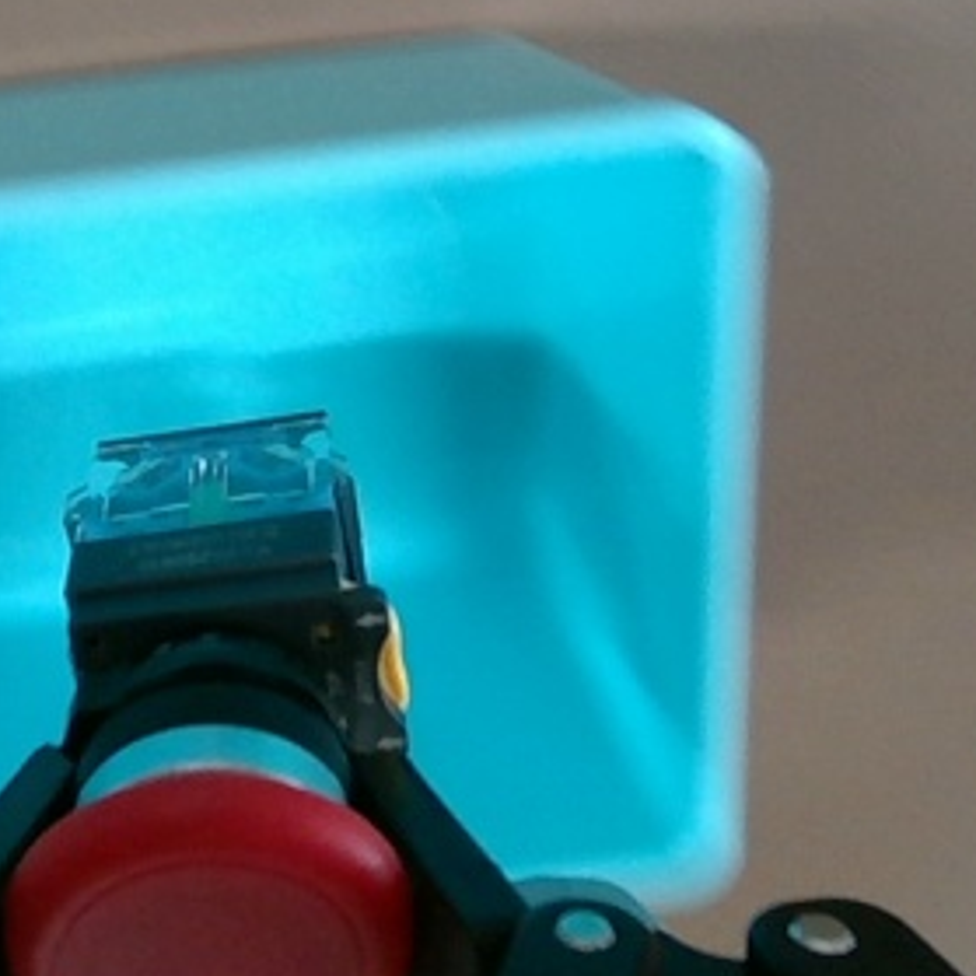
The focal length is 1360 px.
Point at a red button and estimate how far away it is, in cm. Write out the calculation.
Position in the image: (211, 918)
Edge pixels: (8, 930), (411, 930)
Span in the image = 411 - 8 = 403 px
True span ≈ 3.6 cm
Depth = focal length × true span / span in the image = 1360 × 3.6 / 403 = 12.1 cm
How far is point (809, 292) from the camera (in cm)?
22.6
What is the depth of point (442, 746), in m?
0.203
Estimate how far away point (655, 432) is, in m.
0.176
